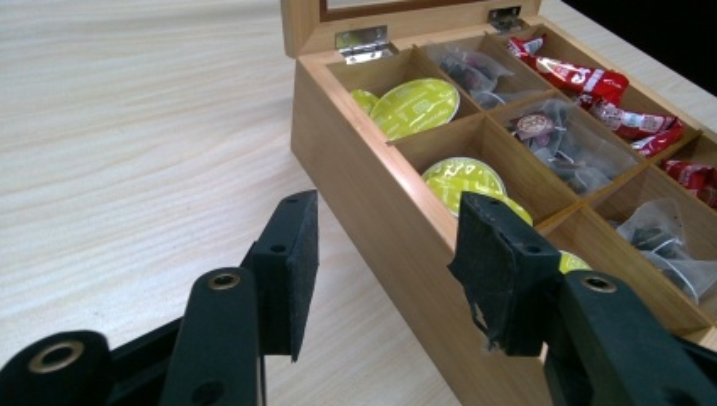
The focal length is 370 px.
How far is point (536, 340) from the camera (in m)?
0.078
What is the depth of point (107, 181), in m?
0.222
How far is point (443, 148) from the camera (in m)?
0.205
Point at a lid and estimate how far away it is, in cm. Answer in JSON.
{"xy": [317, 19], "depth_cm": 20.5}
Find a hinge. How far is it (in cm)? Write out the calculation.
Pixel: (362, 44)
Endpoints: (359, 28), (365, 60)
Size in the image = sqrt((365 - 359)^2 + (60 - 28)^2) = 33 px
Physical size ≈ 2.0 cm
Depth = focal length * physical size / size in the image = 370 * 2.0 / 33 = 22.4 cm
